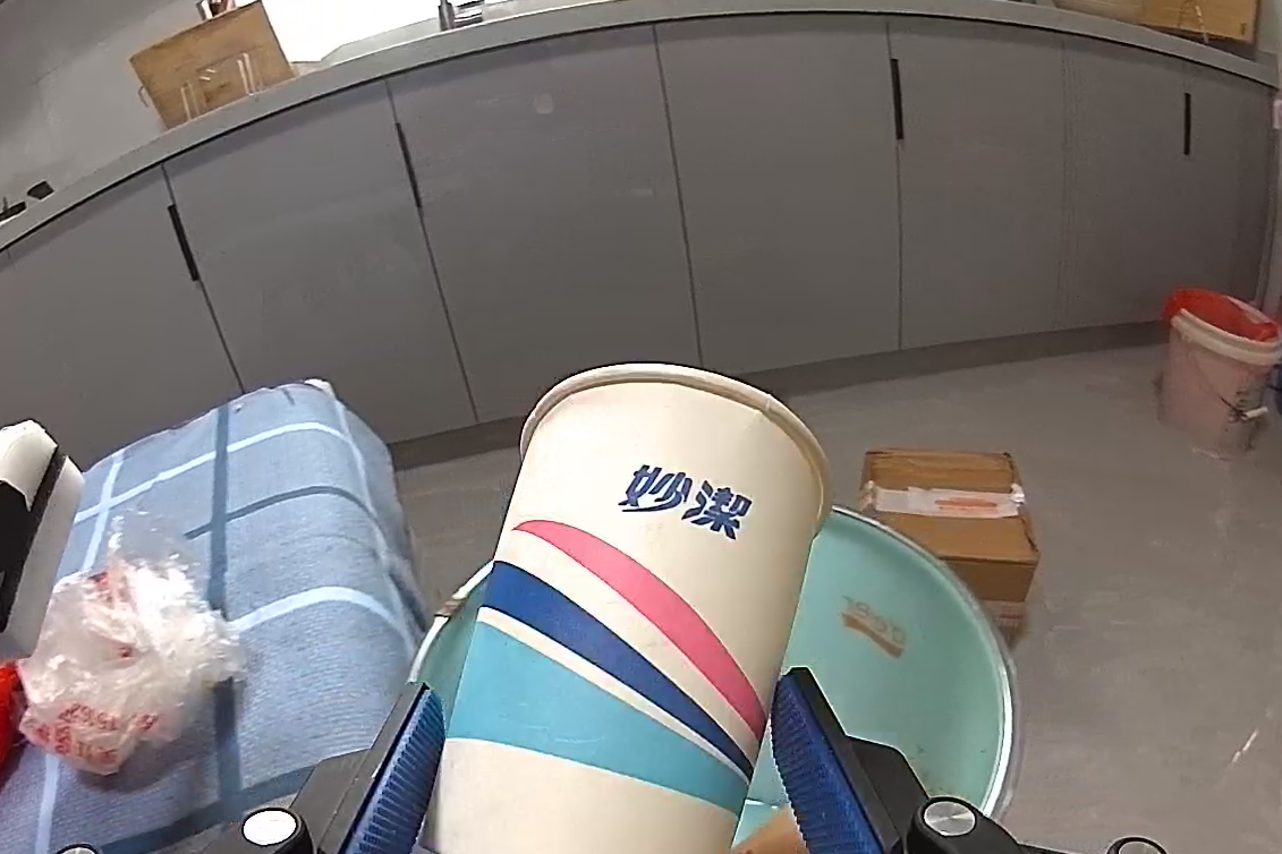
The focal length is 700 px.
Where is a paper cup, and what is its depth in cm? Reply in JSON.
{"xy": [605, 723], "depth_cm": 9.5}
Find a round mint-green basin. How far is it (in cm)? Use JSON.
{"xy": [914, 672], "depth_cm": 27.3}
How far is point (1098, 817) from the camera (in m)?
0.577
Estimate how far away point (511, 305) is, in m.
1.158
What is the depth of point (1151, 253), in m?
1.136
